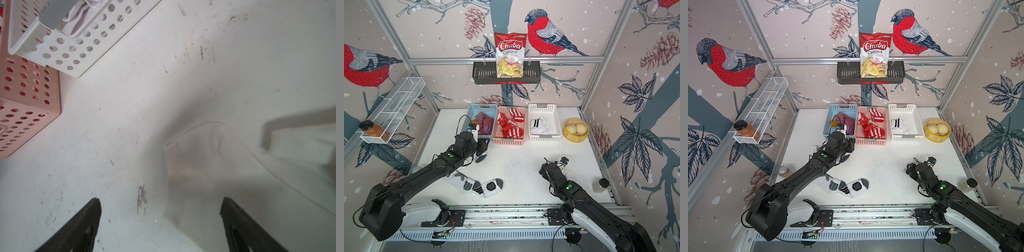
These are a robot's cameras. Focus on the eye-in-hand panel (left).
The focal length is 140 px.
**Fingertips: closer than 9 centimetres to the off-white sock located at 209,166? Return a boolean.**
true

